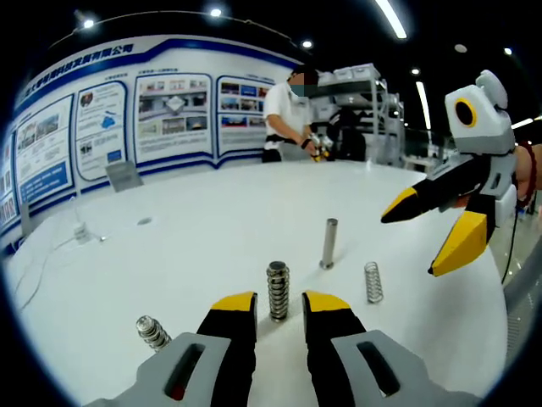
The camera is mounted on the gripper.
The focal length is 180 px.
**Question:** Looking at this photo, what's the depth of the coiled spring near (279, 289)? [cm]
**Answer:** Approx. 12 cm

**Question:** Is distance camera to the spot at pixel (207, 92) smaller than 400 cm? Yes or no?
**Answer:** Yes

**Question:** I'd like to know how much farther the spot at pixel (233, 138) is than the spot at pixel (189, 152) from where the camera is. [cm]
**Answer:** Approx. 33 cm

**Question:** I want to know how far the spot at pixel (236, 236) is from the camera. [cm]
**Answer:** Approx. 27 cm

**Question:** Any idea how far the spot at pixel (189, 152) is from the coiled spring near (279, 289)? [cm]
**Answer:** Approx. 214 cm

